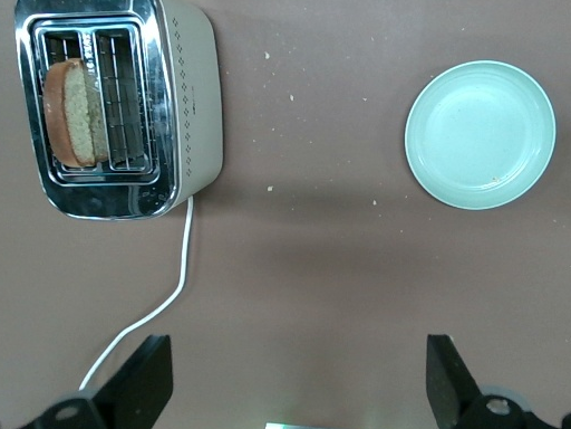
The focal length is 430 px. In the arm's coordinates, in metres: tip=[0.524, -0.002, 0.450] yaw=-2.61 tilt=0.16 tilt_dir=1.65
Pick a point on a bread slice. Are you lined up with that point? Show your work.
Bread slice: pixel (70, 96)
Going straight down, the gripper lands at: (343, 149)
Offset right in the image ≈ -0.245 m
Offset up in the image ≈ 0.087 m
Image right, in the arm's axes = (cos(yaw), sin(yaw)) = (cos(-2.61), sin(-2.61)) = (-0.862, -0.507)
Image up, in the arm's axes = (-sin(yaw), cos(yaw)) = (0.507, -0.862)
Move = offset right · image right + offset up · image up = -0.245 · (-0.862, -0.507) + 0.087 · (0.507, -0.862) = (0.255, 0.049) m
Goal = tip + move = (0.524, -0.002) + (0.255, 0.049) = (0.779, 0.047) m
Length of the move = √(0.255² + 0.049²) = 0.260 m
Lined up (within 0.02 m)? 0.260 ≥ 0.02, so no
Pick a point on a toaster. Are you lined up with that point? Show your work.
Toaster: pixel (144, 44)
Going straight down, the gripper lands at: (343, 149)
Offset right in the image ≈ -0.185 m
Offset up in the image ≈ 0.134 m
Image right, in the arm's axes = (cos(yaw), sin(yaw)) = (cos(-2.61), sin(-2.61)) = (-0.862, -0.507)
Image up, in the arm's axes = (-sin(yaw), cos(yaw)) = (0.507, -0.862)
Move = offset right · image right + offset up · image up = -0.185 · (-0.862, -0.507) + 0.134 · (0.507, -0.862) = (0.227, -0.022) m
Goal = tip + move = (0.524, -0.002) + (0.227, -0.022) = (0.751, -0.024) m
Length of the move = √(0.227² + (-0.022)²) = 0.228 m
Lined up (within 0.02 m)? 0.228 ≥ 0.02, so no
